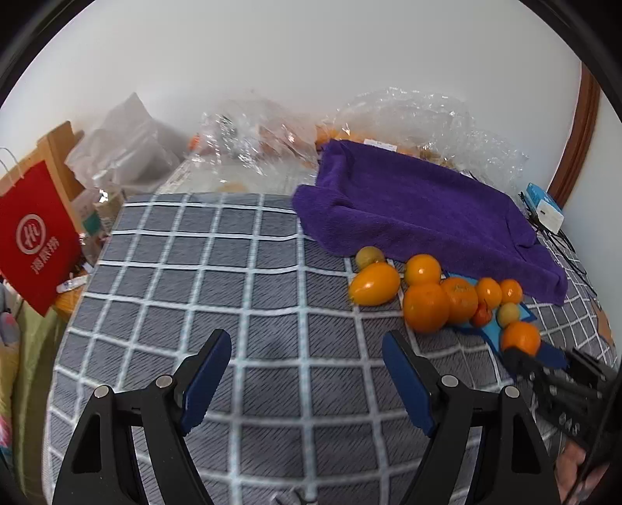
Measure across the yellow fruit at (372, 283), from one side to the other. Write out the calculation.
Real size ≈ 3.0 cm
Edges: (363, 269), (385, 302)
Size in pixels = √((385 − 363)² + (302 − 269)²) = 40 px
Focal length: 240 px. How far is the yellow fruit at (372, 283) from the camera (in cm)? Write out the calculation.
Depth = focal length × real size ÷ size in pixels = 240 × 3.0 ÷ 40 = 18.0 cm
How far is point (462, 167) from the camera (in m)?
0.338
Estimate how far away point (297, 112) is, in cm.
40.6
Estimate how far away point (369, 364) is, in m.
0.150
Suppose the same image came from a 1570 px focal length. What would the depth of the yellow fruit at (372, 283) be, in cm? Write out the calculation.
Depth = focal length × real size ÷ size in pixels = 1570 × 3.0 ÷ 40 = 117.8 cm
